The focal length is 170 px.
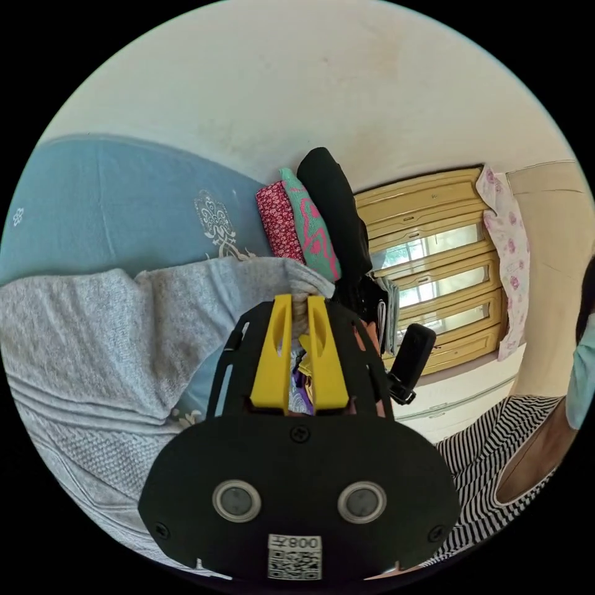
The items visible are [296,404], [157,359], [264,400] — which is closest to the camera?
[264,400]

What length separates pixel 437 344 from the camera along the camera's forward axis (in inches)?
60.24

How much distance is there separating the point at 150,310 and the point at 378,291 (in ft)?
2.836

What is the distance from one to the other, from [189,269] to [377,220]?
1497mm

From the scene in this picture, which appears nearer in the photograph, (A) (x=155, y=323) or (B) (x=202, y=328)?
(A) (x=155, y=323)

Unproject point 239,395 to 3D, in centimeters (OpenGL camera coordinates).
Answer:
(-2.5, -3.8, -6.3)

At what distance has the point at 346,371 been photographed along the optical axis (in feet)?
0.239

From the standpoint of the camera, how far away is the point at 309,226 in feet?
1.576

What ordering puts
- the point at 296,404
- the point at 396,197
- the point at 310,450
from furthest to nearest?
the point at 396,197, the point at 296,404, the point at 310,450

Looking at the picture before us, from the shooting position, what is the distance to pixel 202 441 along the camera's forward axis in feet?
0.135

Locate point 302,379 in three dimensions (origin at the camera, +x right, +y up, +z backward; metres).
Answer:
(0.009, -0.226, -0.481)

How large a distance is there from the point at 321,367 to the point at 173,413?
24.8cm

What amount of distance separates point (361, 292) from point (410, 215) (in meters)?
1.048

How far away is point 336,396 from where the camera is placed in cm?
6.3

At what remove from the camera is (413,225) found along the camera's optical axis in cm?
120.6

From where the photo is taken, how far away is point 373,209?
129.6cm

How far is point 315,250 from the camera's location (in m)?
0.491

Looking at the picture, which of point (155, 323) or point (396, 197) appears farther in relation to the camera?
point (396, 197)

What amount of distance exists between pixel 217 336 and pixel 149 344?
0.122m

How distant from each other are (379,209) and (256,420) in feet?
5.398

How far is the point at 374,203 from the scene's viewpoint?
1.282 metres

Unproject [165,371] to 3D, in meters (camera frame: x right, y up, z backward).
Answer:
(-0.179, -0.092, -0.181)
